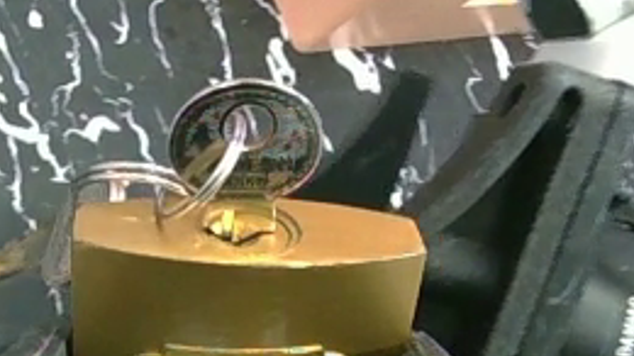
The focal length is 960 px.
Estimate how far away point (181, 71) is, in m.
0.40
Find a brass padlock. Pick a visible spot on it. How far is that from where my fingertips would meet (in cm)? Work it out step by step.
Where the fingertips would meet: at (233, 350), depth ≈ 14.9 cm
Brass padlock: at (240, 330), depth ≈ 12.8 cm
Forward = object depth − fingertip depth = 12.8 − 14.9 = -2.1 cm
Right of the fingertips ≈ 0.1 cm
Down from the fingertips ≈ -0.5 cm
Straight-line distance = √(forward² + right² + down²) = √((-2.1)² + 0.1² + (-0.5)²) = 2.2 cm
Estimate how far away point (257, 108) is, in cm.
12.3
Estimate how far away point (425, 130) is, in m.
0.49
